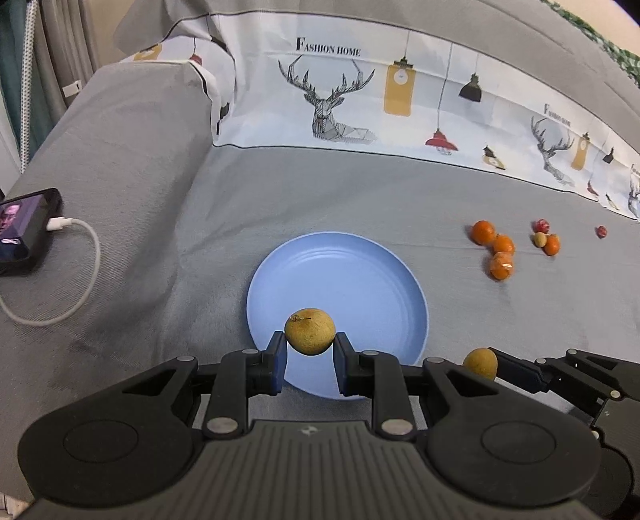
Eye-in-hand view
Question: gripper aperture needed for the pale fruit @ column 310, row 329?
Answer: 1 inch

Question: Depth to the plastic-wrapped orange @ column 501, row 268, please.
Answer: 14 inches

